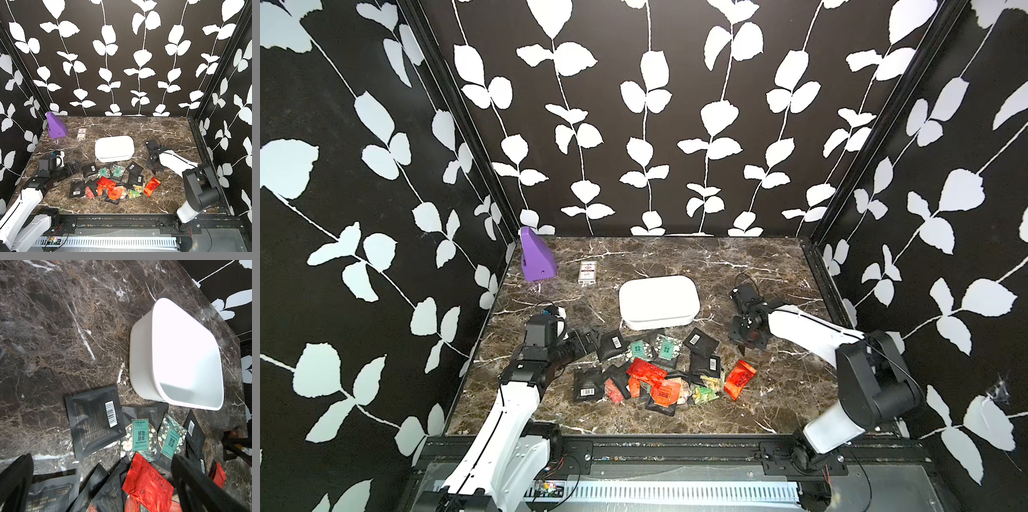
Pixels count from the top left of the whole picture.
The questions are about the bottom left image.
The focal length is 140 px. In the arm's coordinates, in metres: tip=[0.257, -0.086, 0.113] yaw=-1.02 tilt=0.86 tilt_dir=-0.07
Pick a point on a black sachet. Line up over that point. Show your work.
Black sachet: pixel (95, 419)
Spot straight below the gripper: (61, 439)
Gap right in the picture ≈ 0.045 m
Gap up in the picture ≈ 0.022 m
Picture right, in the arm's axes = (cos(yaw), sin(yaw)) = (cos(-1.02), sin(-1.02)) = (0.523, -0.852)
Picture up, in the arm's axes = (-sin(yaw), cos(yaw)) = (0.852, 0.523)
Move = gap right × picture right + gap up × picture up = 0.045 × (0.523, -0.852) + 0.022 × (0.852, 0.523) = (0.042, -0.027) m
New position = tip + move = (0.257, -0.086) + (0.042, -0.027) = (0.299, -0.113) m
Length of the move = √(0.042² + (-0.027)²) = 0.050 m
Lined up before the move (within 0.02 m)? 0.050 ≥ 0.02, so no
